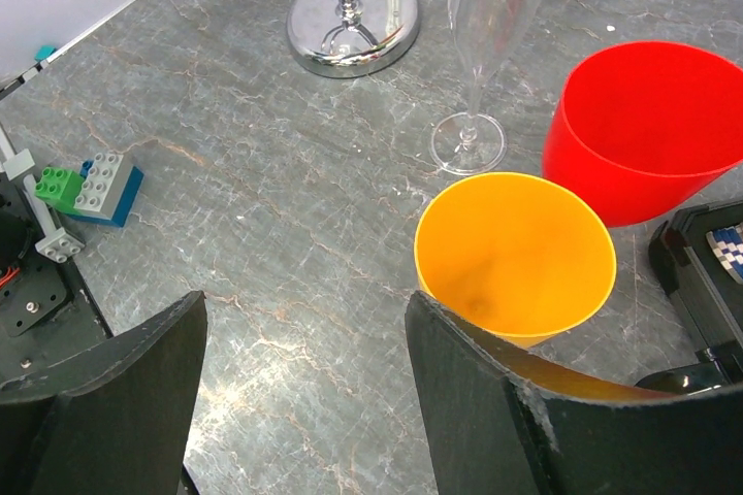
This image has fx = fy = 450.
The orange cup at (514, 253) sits 6.4 inches from the gripper's fingertips.
